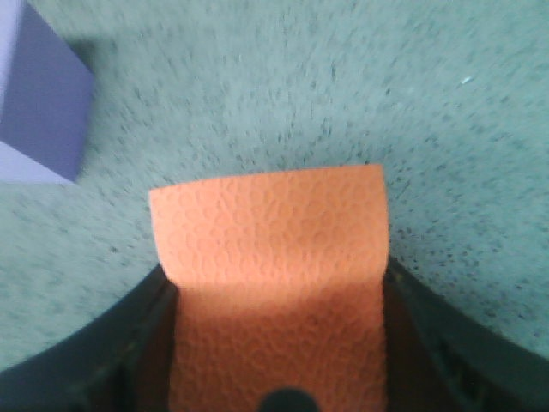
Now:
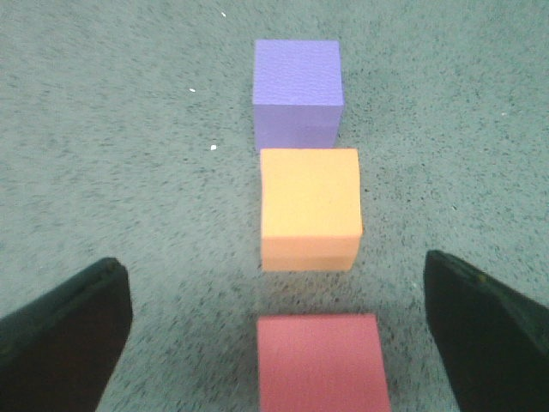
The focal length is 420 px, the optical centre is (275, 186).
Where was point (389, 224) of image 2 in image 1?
hidden
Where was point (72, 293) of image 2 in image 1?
on the gripper
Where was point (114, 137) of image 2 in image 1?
out of view
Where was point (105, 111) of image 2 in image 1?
out of view
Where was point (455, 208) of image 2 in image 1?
hidden
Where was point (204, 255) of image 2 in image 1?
out of view
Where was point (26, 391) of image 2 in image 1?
on the gripper
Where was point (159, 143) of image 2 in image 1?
out of view
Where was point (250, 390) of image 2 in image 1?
out of view
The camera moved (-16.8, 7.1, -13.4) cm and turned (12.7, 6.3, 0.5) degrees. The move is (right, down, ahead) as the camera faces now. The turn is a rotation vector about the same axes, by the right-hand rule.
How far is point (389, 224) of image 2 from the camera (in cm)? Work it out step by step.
Match in image 1: hidden, so can't triangulate
Depth by eye ≈ 30.2 cm
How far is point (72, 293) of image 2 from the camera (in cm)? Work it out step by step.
Match in image 1: it moves with the camera, so can't triangulate
Depth by eye ≈ 8.3 cm
